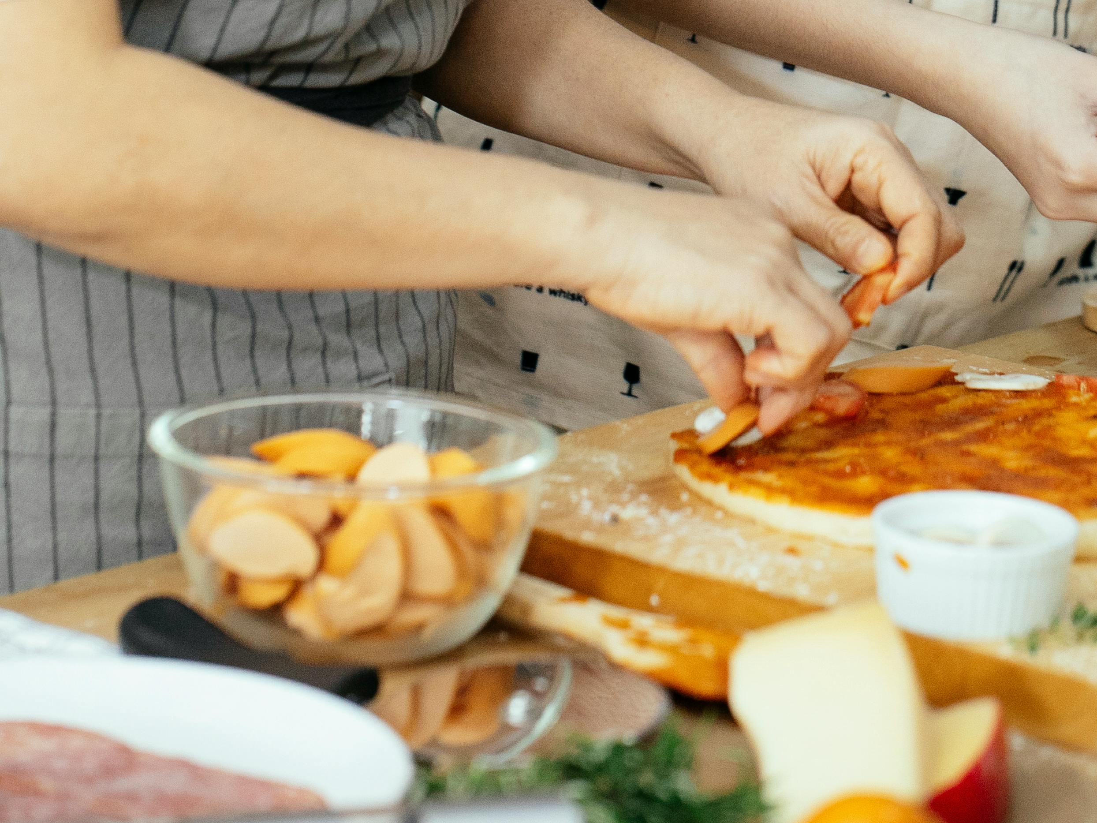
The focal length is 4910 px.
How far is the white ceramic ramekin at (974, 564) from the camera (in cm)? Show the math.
Edge pixels: (874, 549), (1075, 549)
Actual size: about 7.2 cm
Size in the image = 1075 - 874 = 201 px
Distance = focal length * actual size / size in the image = 4910 * 7.2 / 201 = 175.9 cm
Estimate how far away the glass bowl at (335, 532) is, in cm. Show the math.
Edge pixels: (148, 441), (557, 441)
Actual size: about 14.3 cm
Size in the image = 557 - 148 = 409 px
Distance = focal length * actual size / size in the image = 4910 * 14.3 / 409 = 171.7 cm
